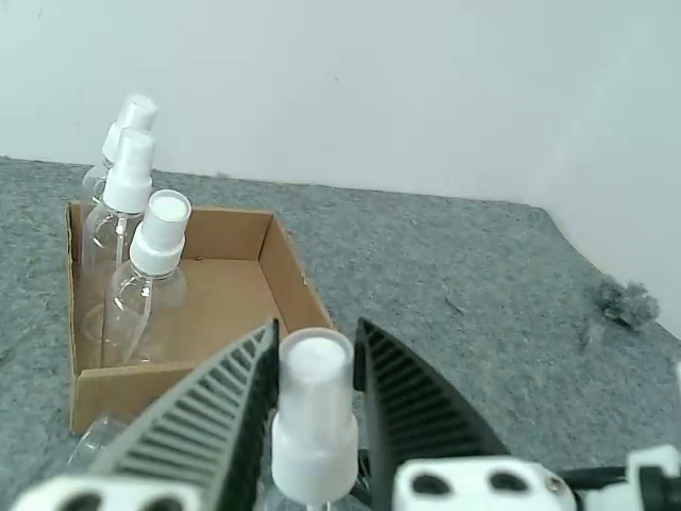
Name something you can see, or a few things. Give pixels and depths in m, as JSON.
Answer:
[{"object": "box floor", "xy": [230, 294], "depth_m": 0.385}]

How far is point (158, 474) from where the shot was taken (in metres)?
0.076

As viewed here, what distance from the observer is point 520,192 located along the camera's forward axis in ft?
2.516

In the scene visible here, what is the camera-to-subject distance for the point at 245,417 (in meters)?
0.092

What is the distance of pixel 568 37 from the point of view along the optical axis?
0.601m

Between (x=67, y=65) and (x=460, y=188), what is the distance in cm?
50.9

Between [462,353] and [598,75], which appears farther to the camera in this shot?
[598,75]

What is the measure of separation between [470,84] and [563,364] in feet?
1.128

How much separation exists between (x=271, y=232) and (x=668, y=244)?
0.523 m

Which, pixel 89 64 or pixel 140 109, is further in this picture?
pixel 89 64

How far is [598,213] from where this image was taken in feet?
2.288

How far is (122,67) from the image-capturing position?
1.419ft

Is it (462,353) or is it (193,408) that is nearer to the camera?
(193,408)

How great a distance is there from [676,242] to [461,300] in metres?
0.332

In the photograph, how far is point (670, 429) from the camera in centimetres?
43.6

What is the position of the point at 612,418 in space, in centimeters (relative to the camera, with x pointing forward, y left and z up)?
(42.6, -24.2, -14.1)

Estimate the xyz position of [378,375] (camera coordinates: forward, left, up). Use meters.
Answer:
(0.101, -0.008, -0.024)

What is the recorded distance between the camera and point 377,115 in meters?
0.569
